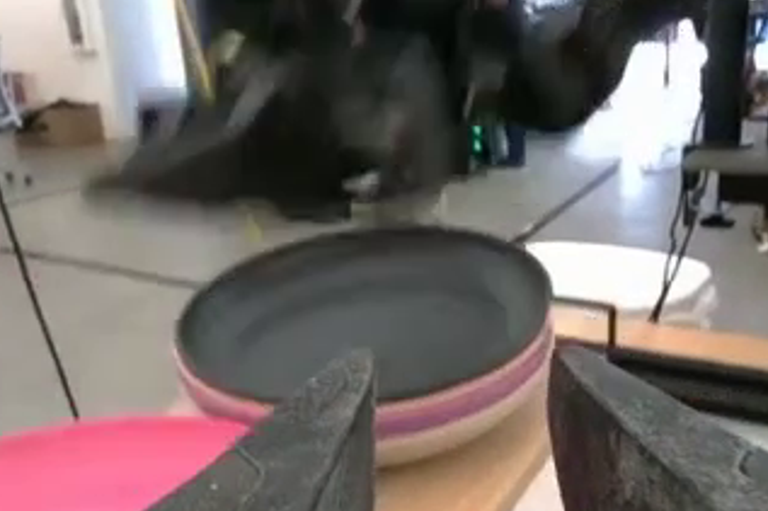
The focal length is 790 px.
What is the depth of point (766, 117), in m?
0.985
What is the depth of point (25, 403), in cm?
246.8
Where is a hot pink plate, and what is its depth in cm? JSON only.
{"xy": [47, 485], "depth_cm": 31.1}
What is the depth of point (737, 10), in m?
0.957
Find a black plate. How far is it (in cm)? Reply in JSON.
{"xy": [430, 296], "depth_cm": 44.5}
